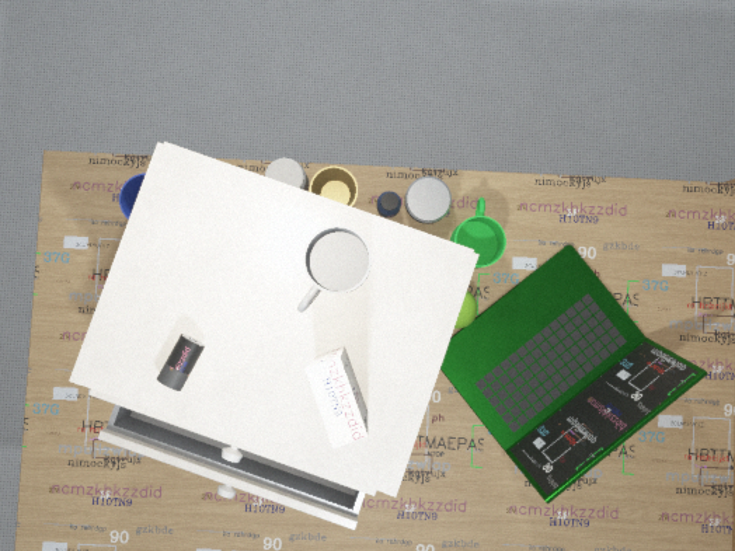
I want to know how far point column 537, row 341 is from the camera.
1.61 m

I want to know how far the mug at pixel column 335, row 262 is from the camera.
1.09 m

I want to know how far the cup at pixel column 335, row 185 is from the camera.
1.62 m

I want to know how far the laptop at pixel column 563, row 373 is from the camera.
1.61 m

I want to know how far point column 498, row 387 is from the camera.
1.61 m

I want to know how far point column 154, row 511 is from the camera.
1.62 m

